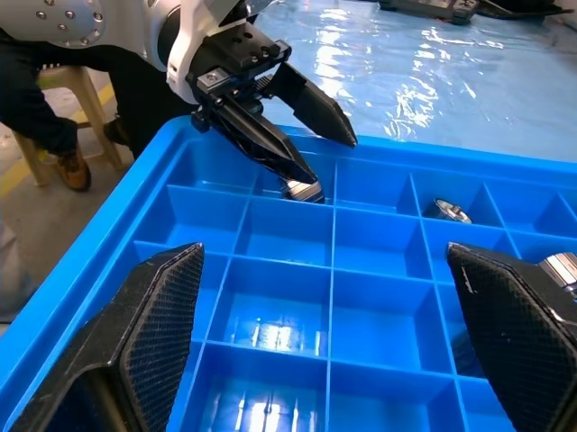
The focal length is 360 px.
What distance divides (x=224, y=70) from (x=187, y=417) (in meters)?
0.18

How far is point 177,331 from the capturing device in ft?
0.26

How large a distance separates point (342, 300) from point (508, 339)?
0.428 feet

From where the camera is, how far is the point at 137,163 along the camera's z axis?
8.66 inches

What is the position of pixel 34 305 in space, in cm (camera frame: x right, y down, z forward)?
(-10.2, 3.6, 14.3)

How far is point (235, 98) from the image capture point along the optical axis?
8.36 inches

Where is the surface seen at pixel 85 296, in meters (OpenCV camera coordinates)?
(-0.090, 0.036, 0.159)

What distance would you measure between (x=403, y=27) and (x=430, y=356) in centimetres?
65.8

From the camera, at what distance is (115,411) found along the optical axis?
6.0cm

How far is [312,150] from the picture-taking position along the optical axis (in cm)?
25.1

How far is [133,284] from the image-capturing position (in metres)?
0.07

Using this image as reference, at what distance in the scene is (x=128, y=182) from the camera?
0.21m

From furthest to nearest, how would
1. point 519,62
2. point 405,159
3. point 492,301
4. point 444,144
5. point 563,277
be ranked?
point 519,62, point 444,144, point 405,159, point 563,277, point 492,301

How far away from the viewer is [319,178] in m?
0.26

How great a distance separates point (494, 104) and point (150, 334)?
49.4cm

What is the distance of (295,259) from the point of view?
0.23 meters

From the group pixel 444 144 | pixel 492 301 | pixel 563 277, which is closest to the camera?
pixel 492 301

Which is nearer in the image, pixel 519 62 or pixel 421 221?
pixel 421 221

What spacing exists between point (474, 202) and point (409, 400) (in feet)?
0.49

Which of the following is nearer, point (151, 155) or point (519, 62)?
point (151, 155)

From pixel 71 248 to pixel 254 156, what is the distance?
4.27 inches

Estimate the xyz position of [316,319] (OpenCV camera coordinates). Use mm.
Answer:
(19, 58, 203)
